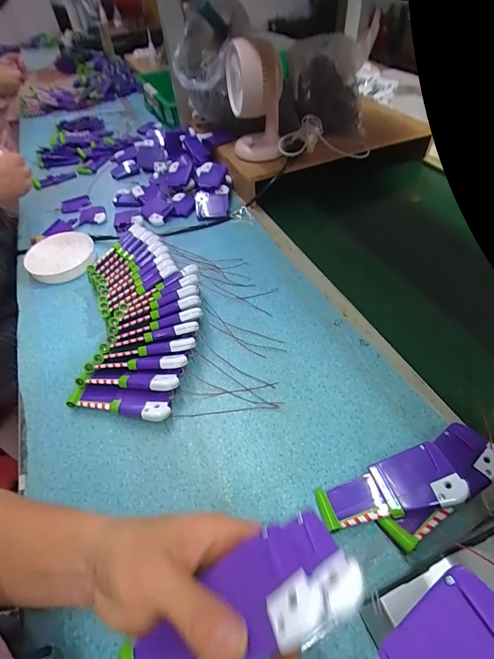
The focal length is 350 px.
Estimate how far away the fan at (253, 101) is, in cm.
64.3
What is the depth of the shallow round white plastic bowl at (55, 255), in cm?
57.9
